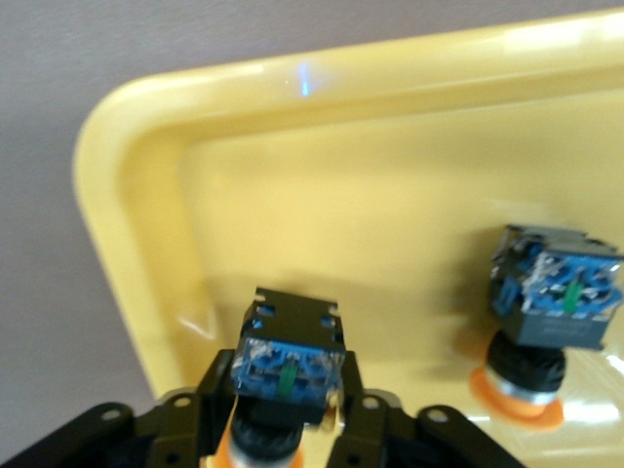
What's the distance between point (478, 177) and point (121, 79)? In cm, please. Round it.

Around 14 cm, point to point.

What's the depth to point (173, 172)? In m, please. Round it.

Close to 0.14 m.

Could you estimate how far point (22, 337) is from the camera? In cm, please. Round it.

It's about 18 cm away.

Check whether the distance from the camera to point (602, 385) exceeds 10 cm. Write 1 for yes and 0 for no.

1

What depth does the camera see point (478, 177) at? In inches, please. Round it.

Approximately 6 in.

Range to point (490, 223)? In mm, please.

It's about 157 mm away.

